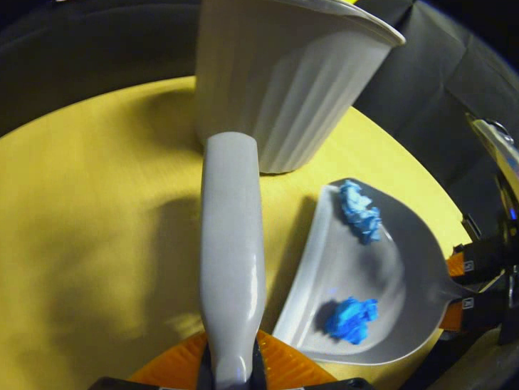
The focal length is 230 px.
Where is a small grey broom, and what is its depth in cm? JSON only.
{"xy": [231, 239], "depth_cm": 11.6}
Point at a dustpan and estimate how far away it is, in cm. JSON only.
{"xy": [398, 282], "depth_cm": 22.0}
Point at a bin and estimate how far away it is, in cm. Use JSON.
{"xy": [284, 74], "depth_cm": 14.7}
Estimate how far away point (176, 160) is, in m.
0.269
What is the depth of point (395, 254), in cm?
23.8
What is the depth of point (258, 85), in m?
0.165
